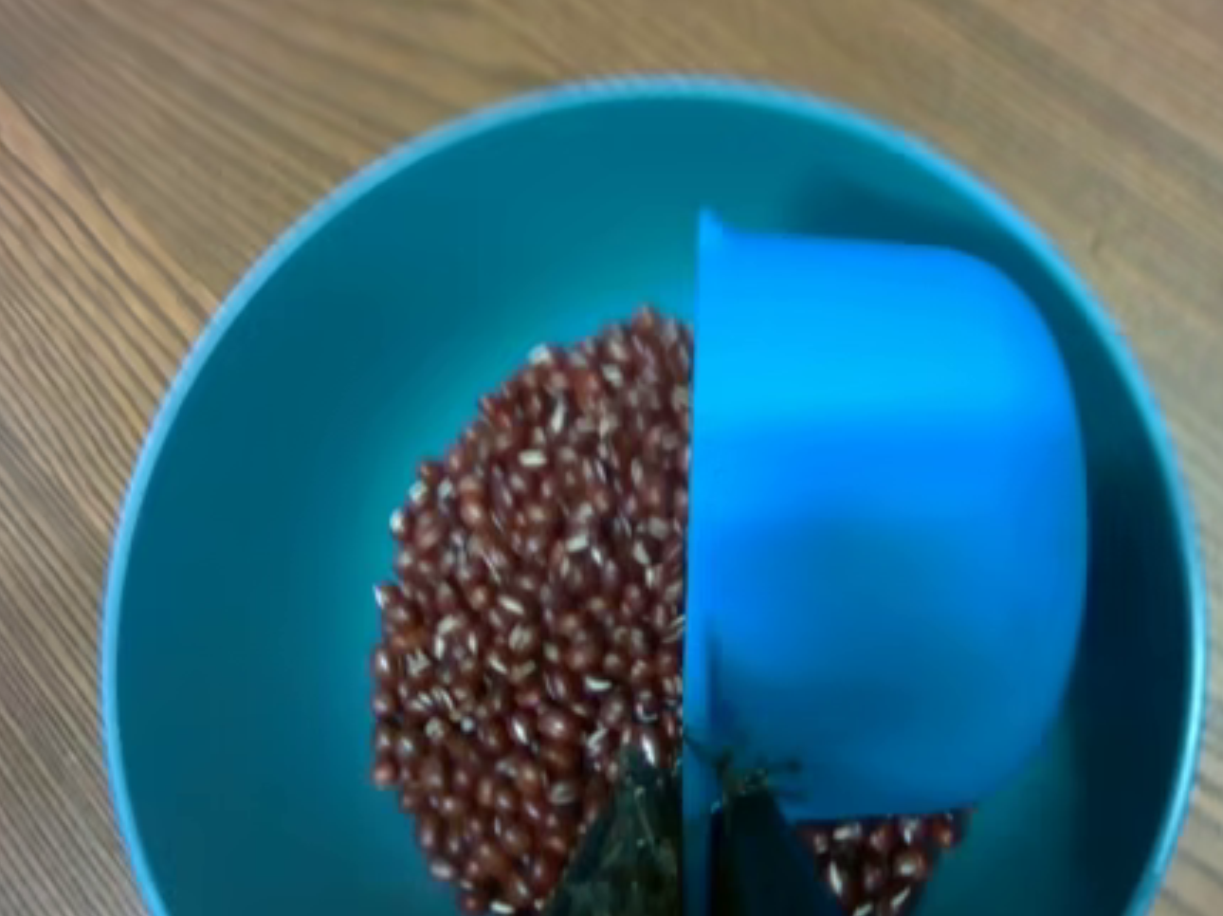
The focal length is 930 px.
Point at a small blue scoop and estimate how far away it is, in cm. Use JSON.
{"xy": [888, 510], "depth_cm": 9.8}
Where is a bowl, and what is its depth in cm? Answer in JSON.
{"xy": [504, 237], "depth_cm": 17.9}
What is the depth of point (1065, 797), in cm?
14.9
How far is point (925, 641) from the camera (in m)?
0.099
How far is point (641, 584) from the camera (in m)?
0.188
